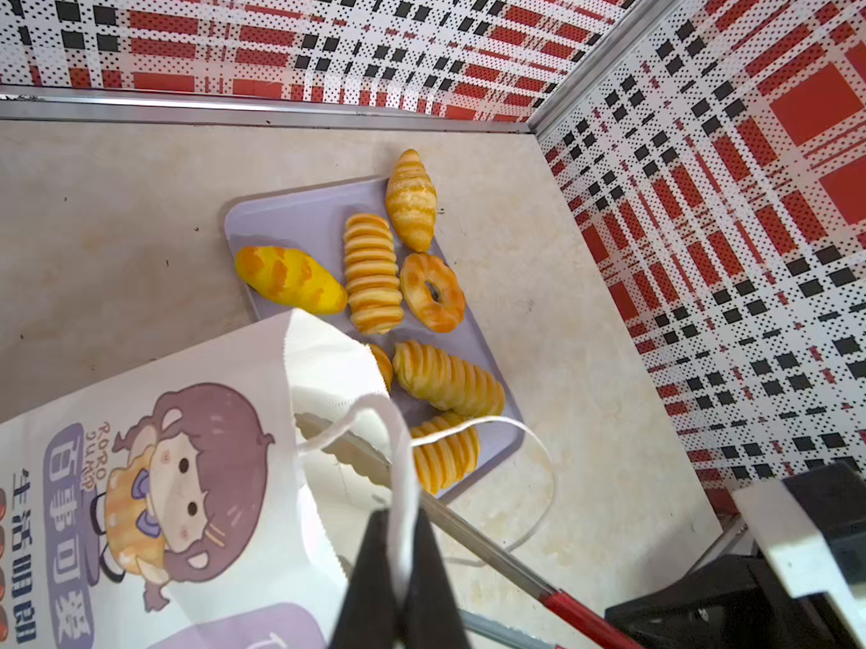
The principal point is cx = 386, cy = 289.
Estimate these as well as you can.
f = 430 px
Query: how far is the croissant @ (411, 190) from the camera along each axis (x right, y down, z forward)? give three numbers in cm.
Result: [1.9, -11.9, 55.9]
